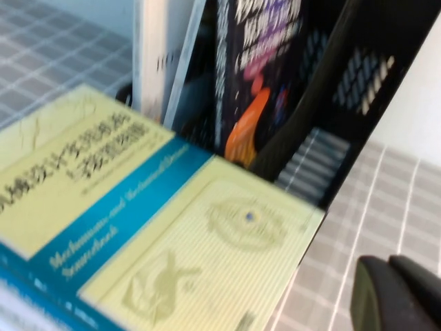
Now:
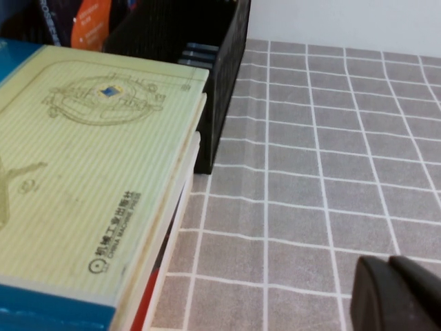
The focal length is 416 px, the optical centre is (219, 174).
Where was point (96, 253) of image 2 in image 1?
out of view
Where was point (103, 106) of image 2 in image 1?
[243, 230]
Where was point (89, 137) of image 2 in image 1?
[230, 256]
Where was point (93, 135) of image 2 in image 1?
[232, 255]
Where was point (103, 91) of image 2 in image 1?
[245, 215]
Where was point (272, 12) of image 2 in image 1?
[396, 124]
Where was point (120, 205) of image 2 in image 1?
[241, 322]
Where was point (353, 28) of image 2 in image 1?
out of view
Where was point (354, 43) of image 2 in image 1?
out of view
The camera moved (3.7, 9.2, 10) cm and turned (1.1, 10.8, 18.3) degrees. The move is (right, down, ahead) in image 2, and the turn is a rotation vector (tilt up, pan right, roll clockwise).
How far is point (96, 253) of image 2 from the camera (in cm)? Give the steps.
In image 1: out of view, so can't triangulate
Depth by eye ≈ 16.8 cm
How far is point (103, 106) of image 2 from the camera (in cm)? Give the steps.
In image 1: (243, 230)
Lens distortion: small
Without the rotation = (243, 230) rotated by (-1.1, -10.8, -18.3) degrees = (183, 240)
Shift in y = 240 - 106 = 134 px
Pixels from centre = 240 - 174 = 66 px
Depth = (focal length * move down - pixels from centre * move ahead) / shift = (416 * 9.2 - 66 * 10) / 134 = (3827.2 - 660) / 134 = 3167.2 / 134 = 23.6 cm
